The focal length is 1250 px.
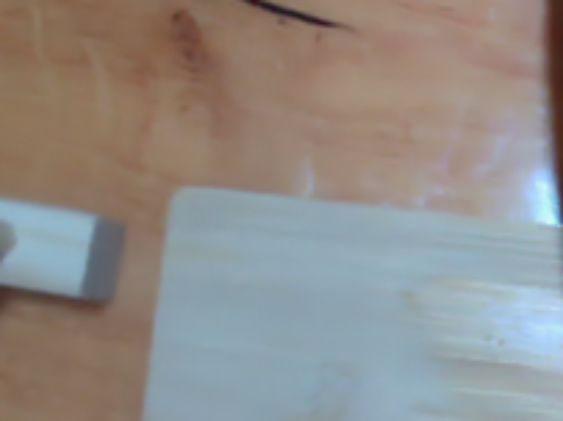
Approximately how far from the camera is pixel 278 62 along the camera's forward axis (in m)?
0.31

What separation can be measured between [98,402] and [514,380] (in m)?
0.10

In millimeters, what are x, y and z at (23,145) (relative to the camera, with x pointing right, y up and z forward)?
(-61, 15, 318)

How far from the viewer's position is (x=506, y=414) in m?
0.27

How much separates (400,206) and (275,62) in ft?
0.15

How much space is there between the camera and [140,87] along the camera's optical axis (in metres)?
0.31

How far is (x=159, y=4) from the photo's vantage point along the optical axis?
0.32 m

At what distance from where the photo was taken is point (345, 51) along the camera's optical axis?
0.30 m

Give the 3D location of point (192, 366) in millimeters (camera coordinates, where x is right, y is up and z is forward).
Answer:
(-20, -35, 284)

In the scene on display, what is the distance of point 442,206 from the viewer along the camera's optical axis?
0.971 feet

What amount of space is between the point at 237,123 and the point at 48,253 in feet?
0.18

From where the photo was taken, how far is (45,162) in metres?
0.32

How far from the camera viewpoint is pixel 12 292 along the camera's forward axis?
1.027 ft

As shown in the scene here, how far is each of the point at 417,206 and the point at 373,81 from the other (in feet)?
0.10

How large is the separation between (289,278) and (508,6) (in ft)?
0.28

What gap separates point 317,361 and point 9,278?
71 mm

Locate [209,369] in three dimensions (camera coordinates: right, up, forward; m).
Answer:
(-0.016, -0.036, 0.283)

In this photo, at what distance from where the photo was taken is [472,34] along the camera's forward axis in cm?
30.0
